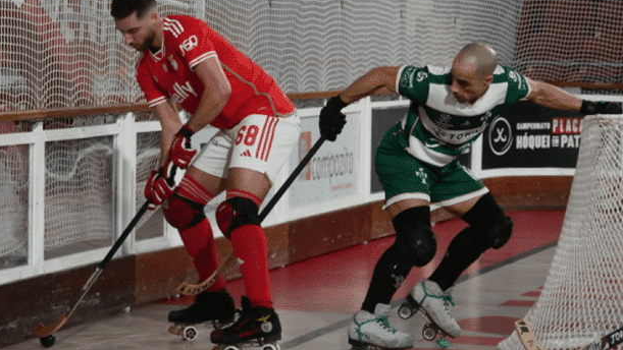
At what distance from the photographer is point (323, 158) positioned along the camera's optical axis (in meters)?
18.8

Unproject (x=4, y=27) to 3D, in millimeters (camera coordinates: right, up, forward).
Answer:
(-1502, 721, 12777)

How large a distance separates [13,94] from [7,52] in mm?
208

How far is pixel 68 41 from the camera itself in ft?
45.2

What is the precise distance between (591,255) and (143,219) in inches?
163

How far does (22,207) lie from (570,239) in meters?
2.84

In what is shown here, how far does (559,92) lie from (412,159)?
753mm

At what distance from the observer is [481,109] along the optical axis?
11.2 metres

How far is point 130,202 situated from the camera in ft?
47.4

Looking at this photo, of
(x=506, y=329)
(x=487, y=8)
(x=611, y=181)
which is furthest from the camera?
(x=487, y=8)

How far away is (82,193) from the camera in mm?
13803

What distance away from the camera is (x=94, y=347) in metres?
12.2

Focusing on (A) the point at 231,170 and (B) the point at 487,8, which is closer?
(A) the point at 231,170

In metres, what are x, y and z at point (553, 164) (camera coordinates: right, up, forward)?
(2.29, 0.10, 24.84)

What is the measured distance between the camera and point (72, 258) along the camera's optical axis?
13.5 m

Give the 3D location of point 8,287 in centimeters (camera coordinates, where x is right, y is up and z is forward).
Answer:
(-143, -53, 1230)

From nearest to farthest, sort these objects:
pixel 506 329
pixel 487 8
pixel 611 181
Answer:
pixel 611 181 < pixel 506 329 < pixel 487 8

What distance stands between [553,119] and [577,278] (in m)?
13.6

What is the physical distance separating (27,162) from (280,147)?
5.02ft

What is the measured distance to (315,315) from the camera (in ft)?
45.5

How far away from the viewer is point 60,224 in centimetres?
1341

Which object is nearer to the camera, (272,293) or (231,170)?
(231,170)

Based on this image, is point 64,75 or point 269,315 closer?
point 269,315
